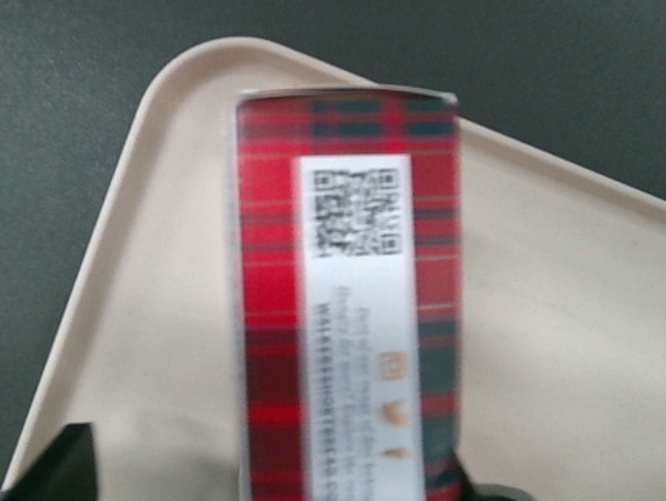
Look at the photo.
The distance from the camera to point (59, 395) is 19.1 cm.
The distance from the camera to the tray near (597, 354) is 22.7 cm.
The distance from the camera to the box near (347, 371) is 10.7 cm.
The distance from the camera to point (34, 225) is 19.1 cm.
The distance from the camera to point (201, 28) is 19.9 cm.
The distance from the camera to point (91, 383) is 19.4 cm.
